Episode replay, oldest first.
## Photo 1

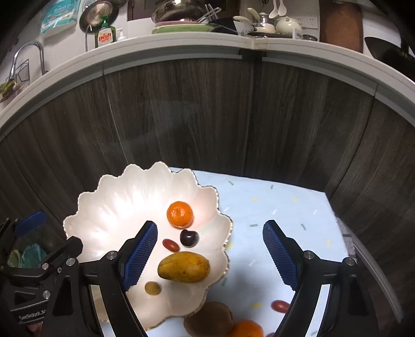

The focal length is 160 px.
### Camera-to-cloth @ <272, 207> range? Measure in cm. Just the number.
30.6

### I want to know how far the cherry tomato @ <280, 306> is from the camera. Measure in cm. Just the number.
15.7

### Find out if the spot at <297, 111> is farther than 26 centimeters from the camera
Yep

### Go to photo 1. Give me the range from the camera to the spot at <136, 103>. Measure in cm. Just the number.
35.5

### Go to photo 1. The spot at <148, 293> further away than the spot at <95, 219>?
Nope

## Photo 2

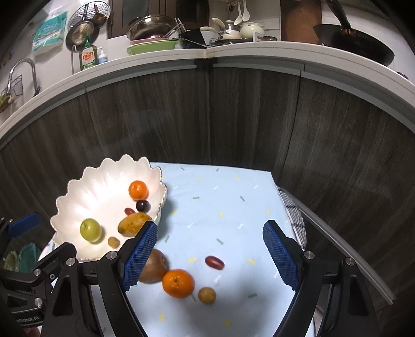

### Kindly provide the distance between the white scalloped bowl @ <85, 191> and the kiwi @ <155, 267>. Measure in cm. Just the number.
29.3

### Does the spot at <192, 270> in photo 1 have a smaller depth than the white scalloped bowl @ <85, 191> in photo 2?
Yep

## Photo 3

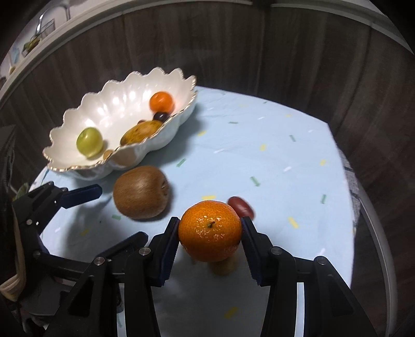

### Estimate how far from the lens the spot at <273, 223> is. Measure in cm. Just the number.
15.7

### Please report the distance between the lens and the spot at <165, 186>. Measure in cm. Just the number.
15.6

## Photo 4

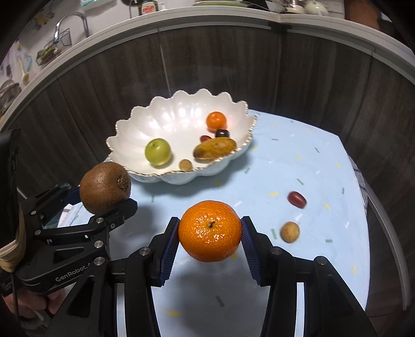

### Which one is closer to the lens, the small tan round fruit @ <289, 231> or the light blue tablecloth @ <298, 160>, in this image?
small tan round fruit

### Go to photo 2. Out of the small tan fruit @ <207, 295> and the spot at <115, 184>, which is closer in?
small tan fruit @ <207, 295>

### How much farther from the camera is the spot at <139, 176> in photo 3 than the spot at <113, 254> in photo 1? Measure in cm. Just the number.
7.2

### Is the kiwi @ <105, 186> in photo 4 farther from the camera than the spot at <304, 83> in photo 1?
Nope

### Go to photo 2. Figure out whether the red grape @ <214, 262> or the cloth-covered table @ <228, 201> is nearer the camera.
red grape

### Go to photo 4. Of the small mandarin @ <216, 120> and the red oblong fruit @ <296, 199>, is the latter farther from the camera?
Nope

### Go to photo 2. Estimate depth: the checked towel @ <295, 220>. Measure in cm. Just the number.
29.7

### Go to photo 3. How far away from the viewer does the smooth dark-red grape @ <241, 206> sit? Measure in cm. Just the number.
15.6

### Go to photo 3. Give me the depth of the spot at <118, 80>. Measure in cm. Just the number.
39.0

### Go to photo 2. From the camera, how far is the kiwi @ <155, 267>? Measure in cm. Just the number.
19.8

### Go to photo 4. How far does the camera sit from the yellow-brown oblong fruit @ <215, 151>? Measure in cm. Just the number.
25.2

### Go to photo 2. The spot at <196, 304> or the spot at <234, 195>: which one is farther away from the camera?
spot at <234, 195>

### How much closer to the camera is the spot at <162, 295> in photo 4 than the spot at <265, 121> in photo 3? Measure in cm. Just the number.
10.6

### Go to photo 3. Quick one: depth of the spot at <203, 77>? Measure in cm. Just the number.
47.7

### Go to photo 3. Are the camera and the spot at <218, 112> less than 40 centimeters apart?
Yep

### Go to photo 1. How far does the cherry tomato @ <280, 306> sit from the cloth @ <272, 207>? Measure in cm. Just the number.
19.5

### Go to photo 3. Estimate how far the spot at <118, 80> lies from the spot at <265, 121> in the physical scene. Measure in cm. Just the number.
47.6

